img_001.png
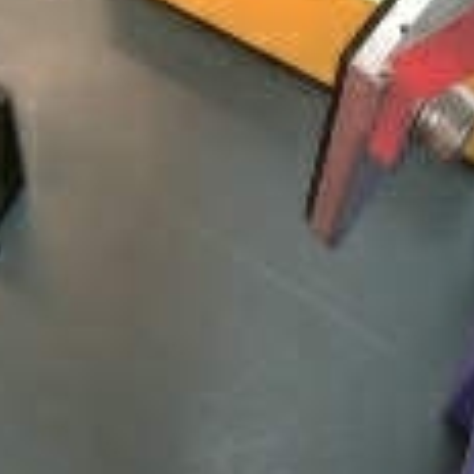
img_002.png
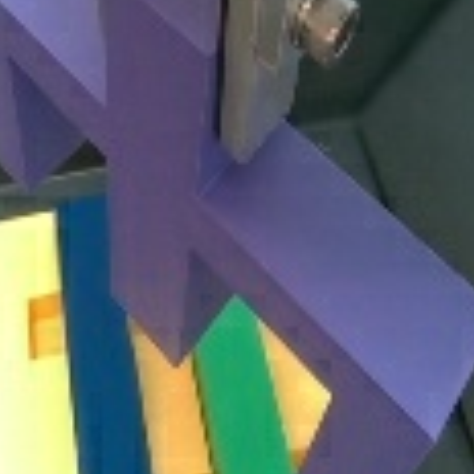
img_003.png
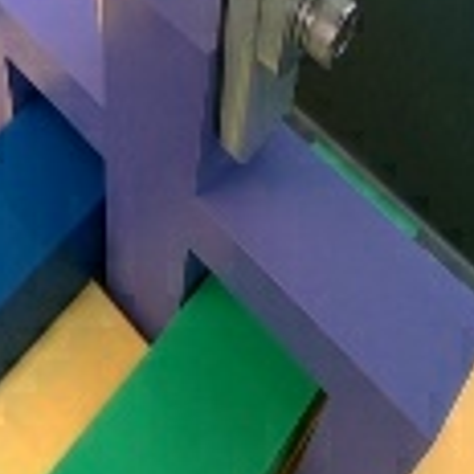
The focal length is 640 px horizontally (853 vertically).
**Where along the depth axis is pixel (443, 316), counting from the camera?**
14.5 centimetres

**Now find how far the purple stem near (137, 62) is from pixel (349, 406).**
7.4 centimetres

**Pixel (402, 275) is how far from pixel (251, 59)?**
5.4 centimetres

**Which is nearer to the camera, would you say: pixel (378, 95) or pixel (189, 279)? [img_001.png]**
pixel (378, 95)

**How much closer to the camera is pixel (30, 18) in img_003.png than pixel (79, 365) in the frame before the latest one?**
18.1 centimetres

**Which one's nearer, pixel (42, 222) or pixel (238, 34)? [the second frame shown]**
pixel (238, 34)

